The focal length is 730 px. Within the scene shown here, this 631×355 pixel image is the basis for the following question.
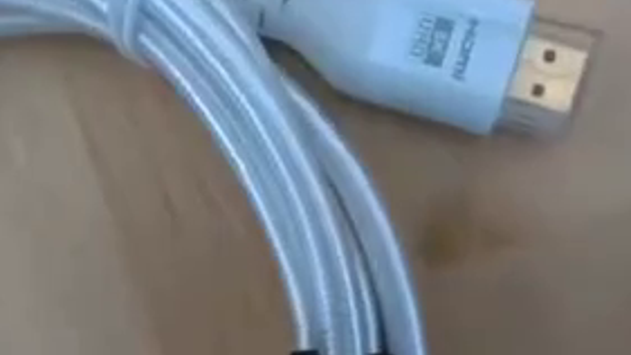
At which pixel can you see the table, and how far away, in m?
(104, 288), 0.119 m

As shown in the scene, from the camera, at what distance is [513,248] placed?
111 millimetres

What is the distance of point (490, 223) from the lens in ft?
0.367

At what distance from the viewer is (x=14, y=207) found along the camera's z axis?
0.396 ft

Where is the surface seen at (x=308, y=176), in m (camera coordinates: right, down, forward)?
(-0.001, 0.000, 0.101)

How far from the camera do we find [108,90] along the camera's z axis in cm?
11.9

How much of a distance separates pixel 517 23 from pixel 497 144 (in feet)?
0.058

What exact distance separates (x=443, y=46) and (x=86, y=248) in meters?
0.065

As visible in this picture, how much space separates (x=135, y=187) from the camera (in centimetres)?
11.8

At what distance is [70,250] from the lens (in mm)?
119

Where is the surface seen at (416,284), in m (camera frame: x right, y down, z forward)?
(0.015, 0.017, 0.113)

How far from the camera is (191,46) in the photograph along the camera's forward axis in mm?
103

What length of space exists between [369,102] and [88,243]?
51 mm

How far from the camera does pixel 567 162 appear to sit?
0.363 ft

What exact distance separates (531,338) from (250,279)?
0.146ft
